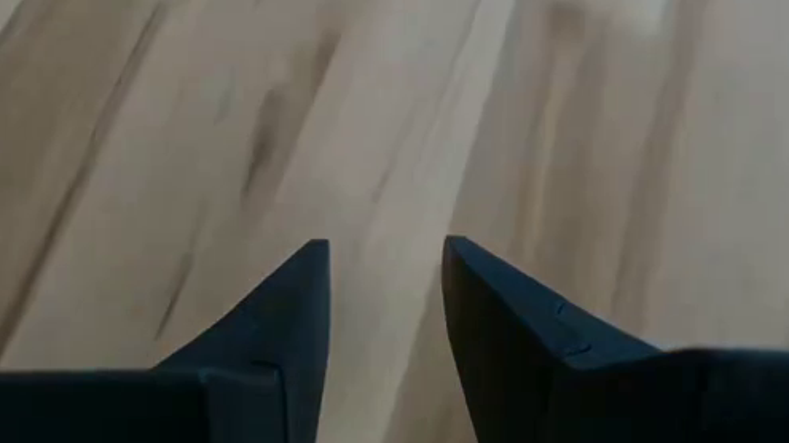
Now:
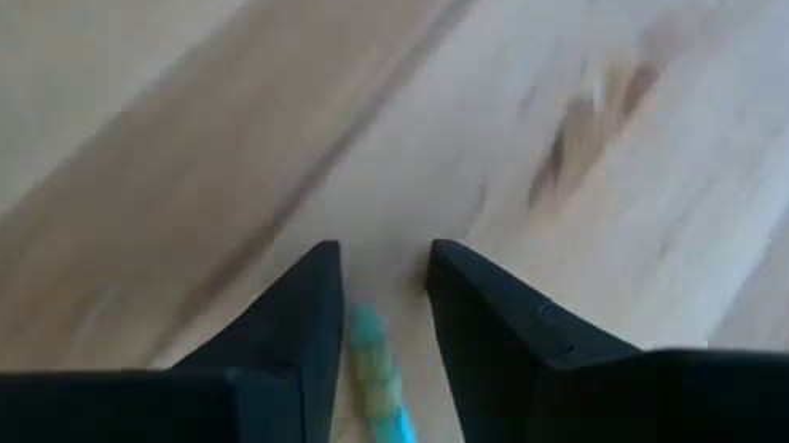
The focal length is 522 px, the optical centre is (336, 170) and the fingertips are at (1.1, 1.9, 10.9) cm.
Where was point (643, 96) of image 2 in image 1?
[330, 60]
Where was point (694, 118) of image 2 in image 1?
[374, 66]
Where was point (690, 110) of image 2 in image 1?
[370, 60]
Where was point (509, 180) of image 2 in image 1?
[224, 186]
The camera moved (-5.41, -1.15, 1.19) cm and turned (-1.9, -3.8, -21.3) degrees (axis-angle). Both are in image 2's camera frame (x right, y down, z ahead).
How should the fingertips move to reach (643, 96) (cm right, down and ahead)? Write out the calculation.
In image 1: (330, 60)
Lens distortion: small
Corrected for the turn = (330, 60) rotated by (1.9, 3.8, 21.3) degrees = (408, 54)
Shift in x = 408 - 643 = -235 px
Pixels from centre = 408 - 336 = 72 px
Depth = (focal length * move right - pixels from centre * move ahead) / shift = (522 * (-5.41) - 72 * 1.19) / (-235) = (-2824.02 - 85.68) / (-235) = -2909.7 / (-235) = 12.4 cm
Right of the camera = (x - centre x) * depth / focal length = (643 - 336) * 12.4 / 522 = 7.3 cm
Down from the camera = (y - centre y) * depth / focal length = (96 - 170) * 12.4 / 522 = -1.8 cm
From the fingertips = (right, down, depth) - fingertips = (7.3, -1.8, 12.4) - (1.1, 1.9, 10.9) = (6.2, -3.7, 1.5) cm
Between the fingers? no
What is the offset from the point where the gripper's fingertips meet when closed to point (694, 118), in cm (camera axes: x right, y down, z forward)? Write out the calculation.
In image 1: (374, 66)
Lens distortion: small
Corrected for the turn = (374, 66) rotated by (1.9, 3.8, 21.3) degrees = (448, 75)
Shift in x = 448 - 694 = -246 px
Pixels from centre = 448 - 336 = 112 px
Depth = (focal length * move right - pixels from centre * move ahead) / shift = (522 * (-5.41) - 112 * 1.19) / (-246) = (-2824.02 - 133.28) / (-246) = -2957.3 / (-246) = 12.0 cm
Right of the camera = (x - centre x) * depth / focal length = (694 - 336) * 12.0 / 522 = 8.2 cm
Down from the camera = (y - centre y) * depth / focal length = (118 - 170) * 12.0 / 522 = -1.2 cm
From the fingertips = (right, down, depth) - fingertips = (8.2, -1.2, 12.0) - (1.1, 1.9, 10.9) = (7.1, -3.1, 1.1) cm
Between the fingers? no
